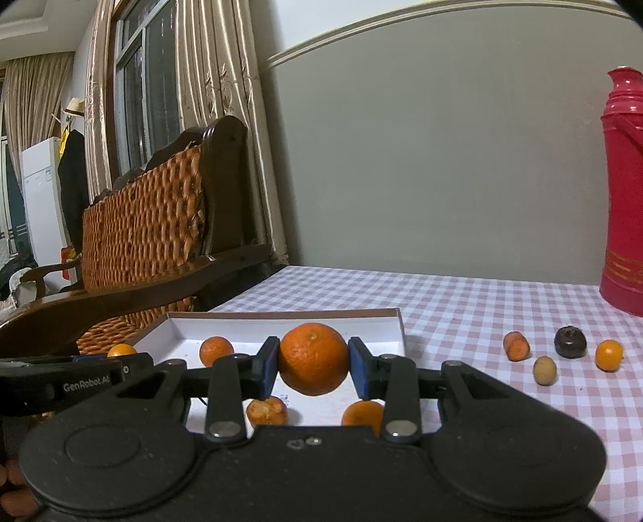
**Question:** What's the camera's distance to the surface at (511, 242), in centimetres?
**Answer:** ~46.2 centimetres

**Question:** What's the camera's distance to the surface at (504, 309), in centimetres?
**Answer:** ~36.4 centimetres

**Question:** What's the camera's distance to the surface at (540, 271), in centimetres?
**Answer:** ~43.8 centimetres

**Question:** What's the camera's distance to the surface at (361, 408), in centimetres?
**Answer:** ~19.7 centimetres

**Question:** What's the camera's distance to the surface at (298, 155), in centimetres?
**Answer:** ~69.1 centimetres

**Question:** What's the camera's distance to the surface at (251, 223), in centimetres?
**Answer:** ~74.5 centimetres

